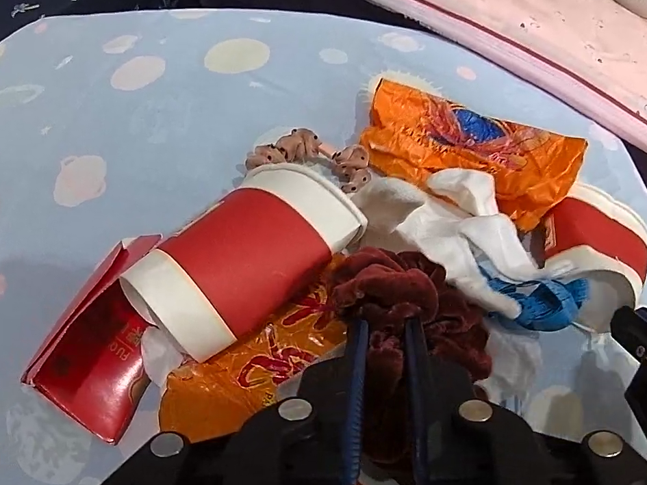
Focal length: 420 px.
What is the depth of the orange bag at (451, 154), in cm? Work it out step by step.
Real size ≈ 13.1 cm
Endpoints: (366, 128), (568, 190)
Apparent size = √((568 − 366)² + (190 − 128)²) = 211 px
Depth = focal length × real size ÷ apparent size = 420 × 13.1 ÷ 211 = 26.1 cm
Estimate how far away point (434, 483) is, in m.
0.062
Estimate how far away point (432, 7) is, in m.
0.368
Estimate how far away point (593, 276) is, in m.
0.191
